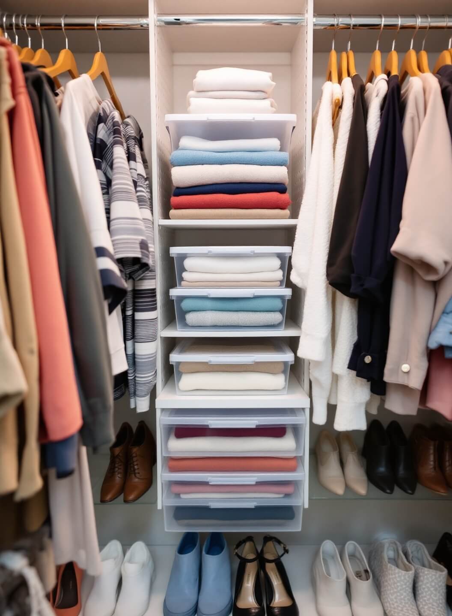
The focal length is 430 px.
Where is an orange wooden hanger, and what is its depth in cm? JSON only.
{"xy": [105, 74], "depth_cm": 109.4}
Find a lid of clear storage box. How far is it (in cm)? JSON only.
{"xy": [233, 417], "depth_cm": 109.1}
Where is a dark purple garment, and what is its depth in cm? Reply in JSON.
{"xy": [378, 243], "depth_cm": 87.1}
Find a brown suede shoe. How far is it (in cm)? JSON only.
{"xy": [117, 465], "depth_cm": 121.7}
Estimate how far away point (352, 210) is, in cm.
90.9
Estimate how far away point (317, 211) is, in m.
0.971
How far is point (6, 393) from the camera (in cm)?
58.2
